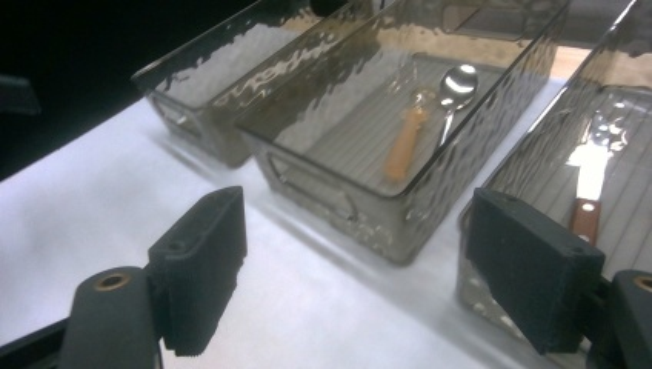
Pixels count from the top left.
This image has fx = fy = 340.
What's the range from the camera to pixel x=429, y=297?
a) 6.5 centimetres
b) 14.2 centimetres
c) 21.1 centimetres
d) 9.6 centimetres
c) 21.1 centimetres
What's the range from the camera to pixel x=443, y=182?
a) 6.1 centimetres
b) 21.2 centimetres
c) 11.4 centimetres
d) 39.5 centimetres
b) 21.2 centimetres
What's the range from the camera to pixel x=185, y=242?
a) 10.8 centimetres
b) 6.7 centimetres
b) 6.7 centimetres
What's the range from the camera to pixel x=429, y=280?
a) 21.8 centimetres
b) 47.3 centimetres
a) 21.8 centimetres
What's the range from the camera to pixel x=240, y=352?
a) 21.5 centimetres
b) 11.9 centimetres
a) 21.5 centimetres
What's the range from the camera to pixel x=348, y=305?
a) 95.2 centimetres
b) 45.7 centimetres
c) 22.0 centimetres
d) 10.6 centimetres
c) 22.0 centimetres
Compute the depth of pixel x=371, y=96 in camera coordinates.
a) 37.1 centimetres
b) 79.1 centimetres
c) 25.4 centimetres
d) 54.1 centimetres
a) 37.1 centimetres
